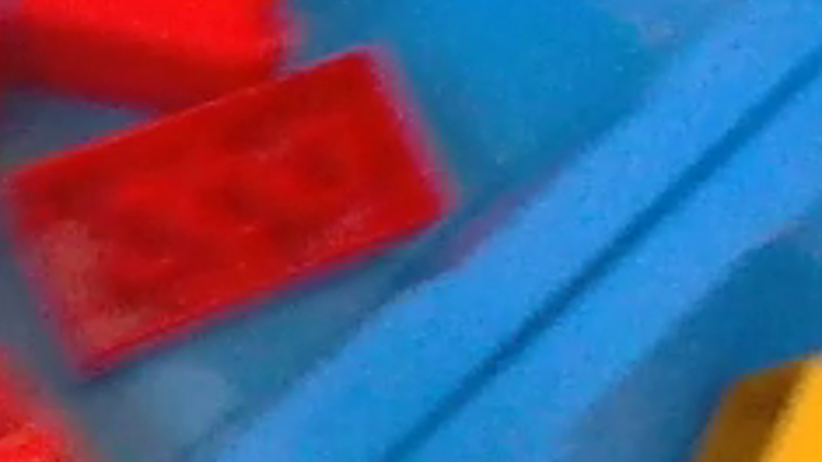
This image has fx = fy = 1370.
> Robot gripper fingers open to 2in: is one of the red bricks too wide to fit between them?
no
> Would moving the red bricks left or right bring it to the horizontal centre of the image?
right
